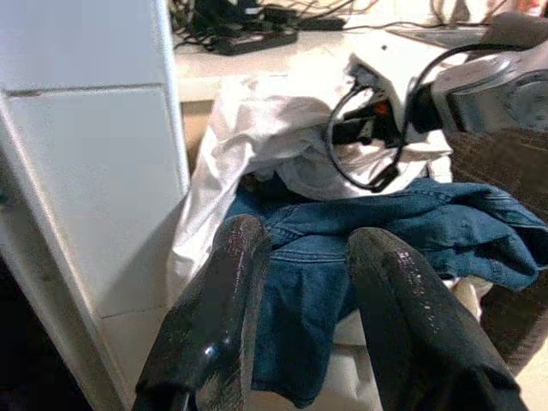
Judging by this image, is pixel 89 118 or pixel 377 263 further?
pixel 89 118

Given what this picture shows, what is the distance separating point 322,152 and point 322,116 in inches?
1.53

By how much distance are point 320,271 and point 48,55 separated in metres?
0.27

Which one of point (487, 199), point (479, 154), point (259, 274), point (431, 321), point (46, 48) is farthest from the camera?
point (479, 154)

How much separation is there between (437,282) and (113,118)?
30.3 centimetres

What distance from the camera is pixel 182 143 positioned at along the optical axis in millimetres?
347

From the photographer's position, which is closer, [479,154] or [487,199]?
[487,199]

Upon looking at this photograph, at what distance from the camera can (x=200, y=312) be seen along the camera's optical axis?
0.205 feet

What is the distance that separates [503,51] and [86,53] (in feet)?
1.10

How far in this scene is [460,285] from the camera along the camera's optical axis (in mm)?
386

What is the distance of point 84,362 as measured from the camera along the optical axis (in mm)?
475

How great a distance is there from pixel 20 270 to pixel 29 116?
7.17 inches

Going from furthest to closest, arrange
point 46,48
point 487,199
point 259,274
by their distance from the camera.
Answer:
1. point 487,199
2. point 46,48
3. point 259,274

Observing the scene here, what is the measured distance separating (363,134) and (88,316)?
374 millimetres

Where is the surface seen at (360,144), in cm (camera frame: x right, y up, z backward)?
(9.1, 6.6, -37.7)

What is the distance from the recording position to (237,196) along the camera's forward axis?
37.5cm

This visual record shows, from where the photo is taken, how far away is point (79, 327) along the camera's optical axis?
0.44m

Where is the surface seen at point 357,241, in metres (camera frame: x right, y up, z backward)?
(0.022, -0.010, -0.094)

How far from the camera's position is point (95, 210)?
0.34 m

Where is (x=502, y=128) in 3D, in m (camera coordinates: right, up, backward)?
(0.185, 0.063, -0.285)

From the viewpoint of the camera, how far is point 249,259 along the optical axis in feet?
0.24

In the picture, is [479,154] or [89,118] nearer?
[89,118]

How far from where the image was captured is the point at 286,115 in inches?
14.91
